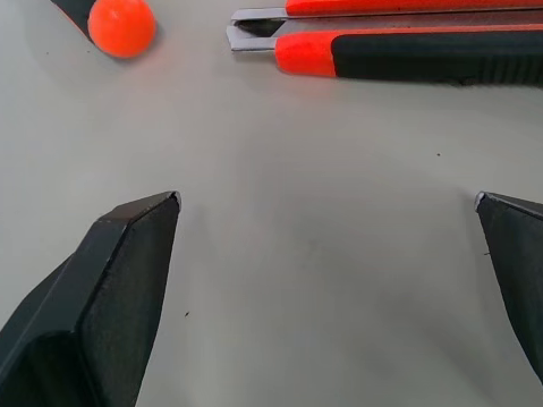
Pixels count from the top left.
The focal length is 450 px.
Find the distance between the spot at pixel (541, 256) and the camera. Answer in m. about 0.075 m
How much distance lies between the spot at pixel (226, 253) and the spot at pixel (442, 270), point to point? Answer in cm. about 5.2 cm
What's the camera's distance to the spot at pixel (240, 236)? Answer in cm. about 11.6 cm
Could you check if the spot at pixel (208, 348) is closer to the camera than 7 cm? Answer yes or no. no
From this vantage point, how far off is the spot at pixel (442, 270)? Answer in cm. about 10.1 cm
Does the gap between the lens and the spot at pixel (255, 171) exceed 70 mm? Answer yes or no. yes
